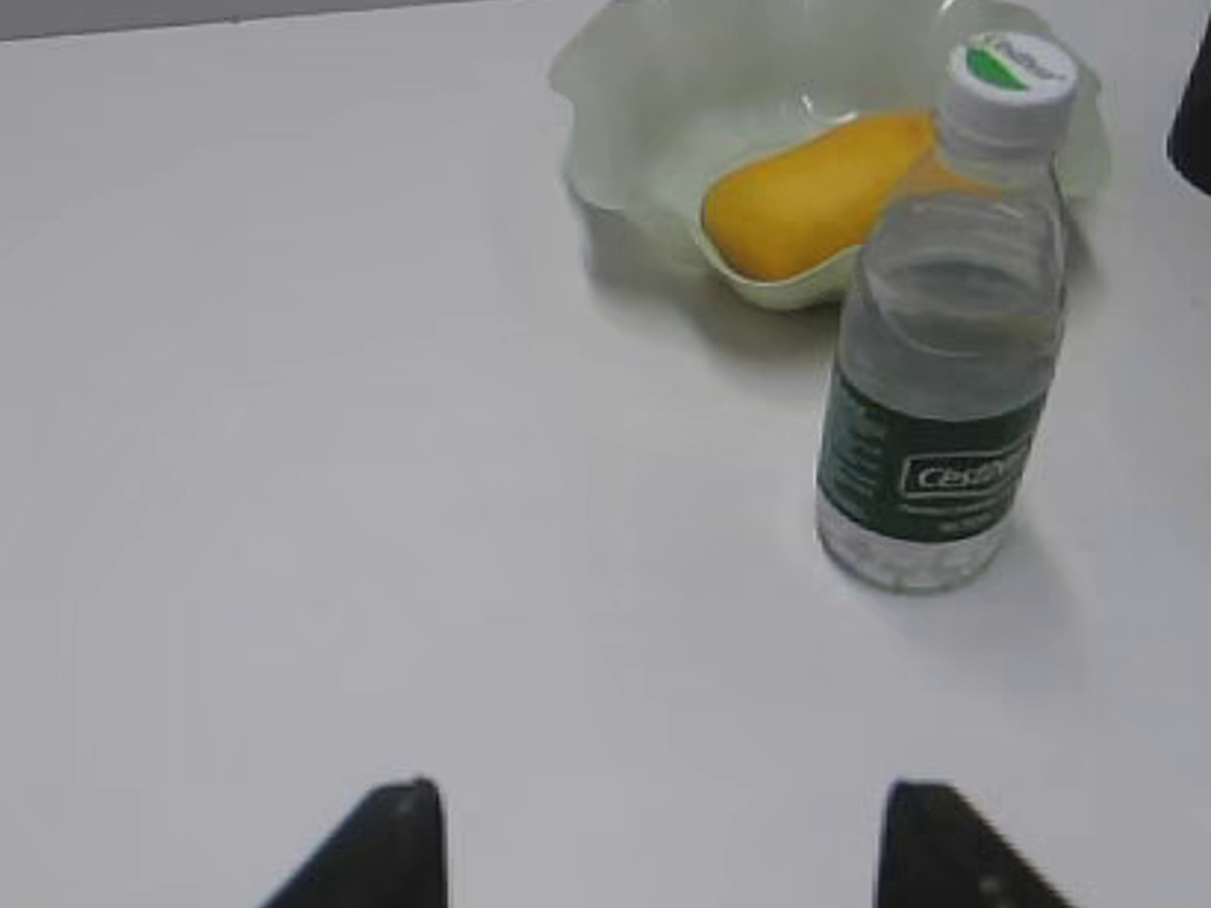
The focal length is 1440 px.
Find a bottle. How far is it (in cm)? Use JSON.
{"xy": [956, 299], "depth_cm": 37.3}
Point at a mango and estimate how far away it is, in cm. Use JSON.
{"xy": [779, 213], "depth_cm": 51.4}
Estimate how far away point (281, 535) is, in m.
0.462
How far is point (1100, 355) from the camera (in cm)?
52.8
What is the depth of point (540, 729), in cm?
41.2
